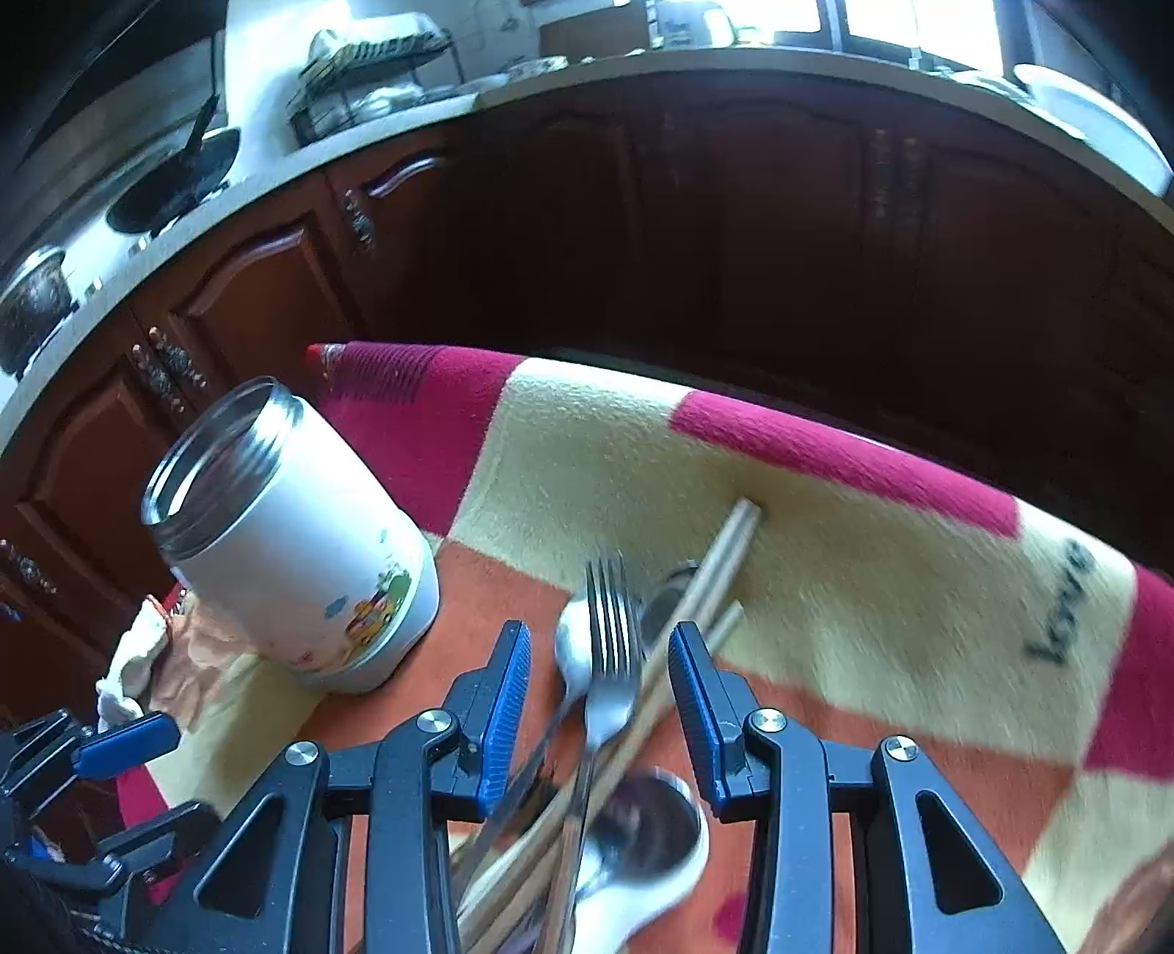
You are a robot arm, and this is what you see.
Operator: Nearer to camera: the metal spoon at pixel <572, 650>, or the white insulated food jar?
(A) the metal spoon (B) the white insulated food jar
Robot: B
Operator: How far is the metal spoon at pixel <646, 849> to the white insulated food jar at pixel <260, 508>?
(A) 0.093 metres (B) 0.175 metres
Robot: B
